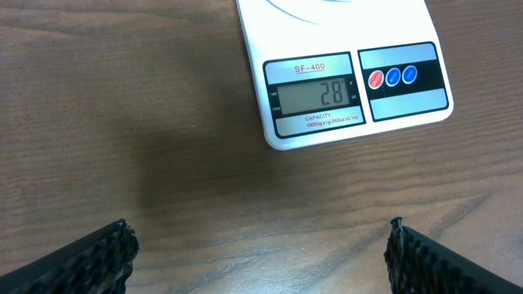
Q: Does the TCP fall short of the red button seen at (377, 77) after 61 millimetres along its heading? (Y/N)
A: Y
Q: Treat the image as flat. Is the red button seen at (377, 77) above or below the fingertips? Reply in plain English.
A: In the image, the red button seen at (377, 77) is above the fingertips.
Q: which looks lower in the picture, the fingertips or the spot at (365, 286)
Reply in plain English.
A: In the picture, the spot at (365, 286) appears lower than the fingertips.
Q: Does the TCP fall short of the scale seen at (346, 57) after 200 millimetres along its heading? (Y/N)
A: N
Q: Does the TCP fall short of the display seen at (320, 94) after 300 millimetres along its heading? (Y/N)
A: N
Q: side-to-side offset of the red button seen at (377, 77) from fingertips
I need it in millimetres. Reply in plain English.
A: With respect to the gripper tips, the lateral displacement of the red button seen at (377, 77) is 85 millimetres right.
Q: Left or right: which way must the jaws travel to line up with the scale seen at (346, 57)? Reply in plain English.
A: With the gripper as reference, the scale seen at (346, 57) sits to the right.
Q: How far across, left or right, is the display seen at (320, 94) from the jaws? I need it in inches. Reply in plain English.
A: Lining my fingers up with the display seen at (320, 94) takes a sideways move of 1.6 inches right.
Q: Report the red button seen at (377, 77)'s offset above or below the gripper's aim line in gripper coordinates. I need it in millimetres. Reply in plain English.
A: The up/down offset of the red button seen at (377, 77) from the tool axis, in the gripper's frame, is 32 millimetres up.
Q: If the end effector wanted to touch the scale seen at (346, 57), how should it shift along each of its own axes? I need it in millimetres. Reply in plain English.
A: The fingertips will meet the scale seen at (346, 57) after a gripper-frame move of 61 millimetres right, 46 millimetres up and 134 millimetres forward.
